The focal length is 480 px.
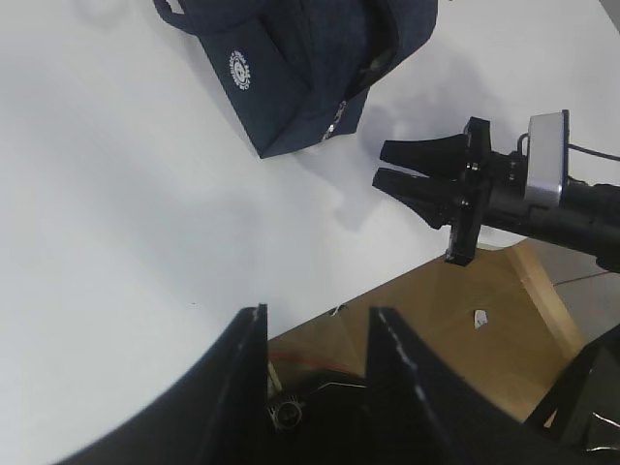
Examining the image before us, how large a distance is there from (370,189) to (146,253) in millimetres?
241

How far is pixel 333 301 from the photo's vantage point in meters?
0.48

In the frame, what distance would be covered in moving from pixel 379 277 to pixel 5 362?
13.37 inches

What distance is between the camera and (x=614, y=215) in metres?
0.34

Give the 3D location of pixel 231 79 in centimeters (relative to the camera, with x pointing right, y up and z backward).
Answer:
(-7.6, 13.2, -46.0)

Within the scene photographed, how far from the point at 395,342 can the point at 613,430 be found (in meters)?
0.60

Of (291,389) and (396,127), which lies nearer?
(396,127)

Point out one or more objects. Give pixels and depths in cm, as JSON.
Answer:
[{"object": "bag", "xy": [292, 68], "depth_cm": 38.0}]

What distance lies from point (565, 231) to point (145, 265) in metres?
0.35

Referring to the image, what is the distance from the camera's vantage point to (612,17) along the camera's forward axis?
2.502 ft

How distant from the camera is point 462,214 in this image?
359mm

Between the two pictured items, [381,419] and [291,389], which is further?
[291,389]

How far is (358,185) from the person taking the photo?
20.45 inches

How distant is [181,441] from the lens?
0.07 meters

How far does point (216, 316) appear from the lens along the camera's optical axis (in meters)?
0.44

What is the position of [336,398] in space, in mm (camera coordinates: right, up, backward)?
(61, -418, -1099)

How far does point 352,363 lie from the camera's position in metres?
1.28

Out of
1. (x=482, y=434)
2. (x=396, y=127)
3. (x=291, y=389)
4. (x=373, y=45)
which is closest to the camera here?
(x=482, y=434)
